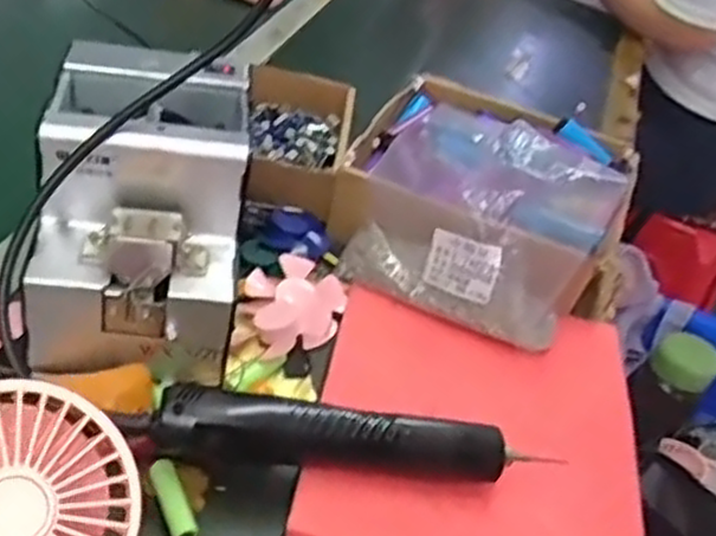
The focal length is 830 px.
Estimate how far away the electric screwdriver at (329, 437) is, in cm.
47.4
